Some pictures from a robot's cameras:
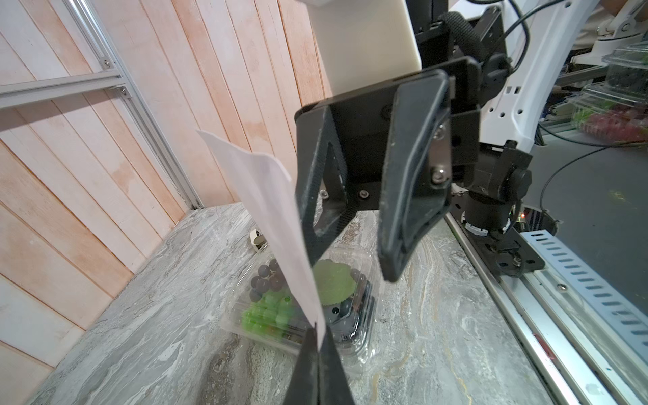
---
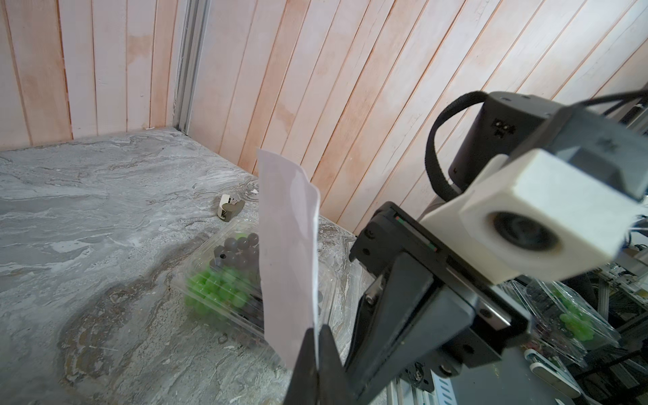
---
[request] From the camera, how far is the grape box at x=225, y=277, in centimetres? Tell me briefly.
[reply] I'd say 29.9 centimeters.
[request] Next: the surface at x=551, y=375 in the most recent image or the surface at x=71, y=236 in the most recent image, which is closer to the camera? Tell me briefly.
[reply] Looks like the surface at x=71, y=236 in the most recent image.
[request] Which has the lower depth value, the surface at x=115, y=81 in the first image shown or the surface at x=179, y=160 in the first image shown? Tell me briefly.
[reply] The surface at x=115, y=81 in the first image shown, I think.
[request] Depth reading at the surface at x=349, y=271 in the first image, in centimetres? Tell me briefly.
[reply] Approximately 32.0 centimeters.
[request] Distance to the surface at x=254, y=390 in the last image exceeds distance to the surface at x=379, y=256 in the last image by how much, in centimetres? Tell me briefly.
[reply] The surface at x=254, y=390 in the last image is farther by 11.5 centimeters.
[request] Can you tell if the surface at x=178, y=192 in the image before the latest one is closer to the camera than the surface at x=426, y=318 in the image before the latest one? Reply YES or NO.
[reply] NO
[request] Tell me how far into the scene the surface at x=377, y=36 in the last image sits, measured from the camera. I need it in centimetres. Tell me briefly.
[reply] Roughly 55.3 centimeters.
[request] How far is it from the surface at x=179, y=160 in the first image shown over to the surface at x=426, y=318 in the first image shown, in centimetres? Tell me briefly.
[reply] roughly 76.5 centimeters
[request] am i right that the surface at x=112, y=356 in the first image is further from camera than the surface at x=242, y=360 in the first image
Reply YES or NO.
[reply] YES
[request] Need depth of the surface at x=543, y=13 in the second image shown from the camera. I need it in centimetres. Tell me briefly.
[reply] It's roughly 48.1 centimeters from the lens.
